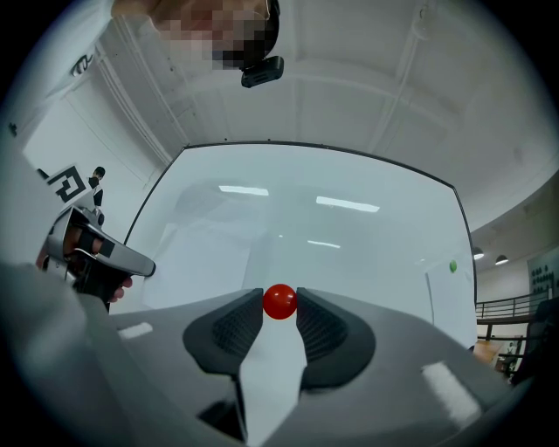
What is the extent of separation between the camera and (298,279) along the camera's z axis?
225 millimetres

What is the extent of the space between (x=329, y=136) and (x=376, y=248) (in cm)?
253.5

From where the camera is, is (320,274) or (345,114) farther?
(345,114)

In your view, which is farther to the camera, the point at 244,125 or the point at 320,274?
the point at 244,125

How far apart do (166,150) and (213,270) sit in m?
3.272

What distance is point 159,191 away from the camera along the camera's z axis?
1.244 feet

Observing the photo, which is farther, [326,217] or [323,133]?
[323,133]

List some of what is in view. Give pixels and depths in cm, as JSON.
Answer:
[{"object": "magnet", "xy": [279, 301], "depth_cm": 10.2}]

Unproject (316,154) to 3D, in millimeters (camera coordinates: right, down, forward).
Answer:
(111, -209, 364)

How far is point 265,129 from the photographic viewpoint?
7.250 ft

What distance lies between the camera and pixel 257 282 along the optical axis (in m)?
0.230

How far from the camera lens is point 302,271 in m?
0.230

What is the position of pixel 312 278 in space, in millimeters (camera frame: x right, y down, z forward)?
(58, 100, 223)

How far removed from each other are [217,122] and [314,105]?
1.932 meters

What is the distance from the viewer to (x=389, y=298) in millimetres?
187

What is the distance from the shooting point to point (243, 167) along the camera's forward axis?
36.8 centimetres

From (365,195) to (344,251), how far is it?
0.518 feet

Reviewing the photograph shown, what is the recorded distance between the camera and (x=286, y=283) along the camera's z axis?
224 millimetres
